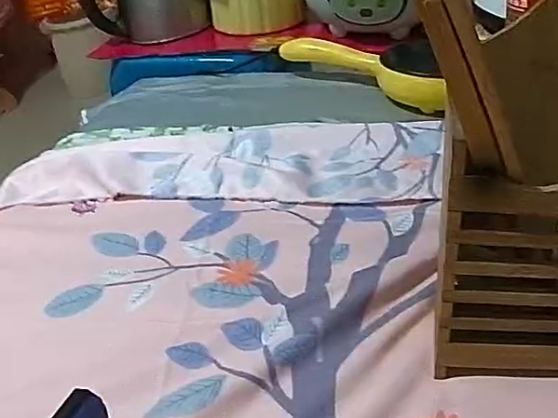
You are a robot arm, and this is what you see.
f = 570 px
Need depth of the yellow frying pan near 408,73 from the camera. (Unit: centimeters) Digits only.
60.0
